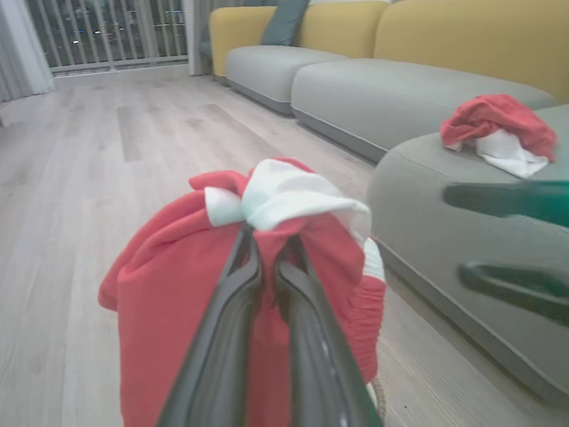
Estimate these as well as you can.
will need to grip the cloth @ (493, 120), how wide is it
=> Side to side, the width of the cloth @ (493, 120) is about 13.2 centimeters.
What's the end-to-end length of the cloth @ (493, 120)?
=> The span of the cloth @ (493, 120) along its longest direction is 19.1 centimeters.
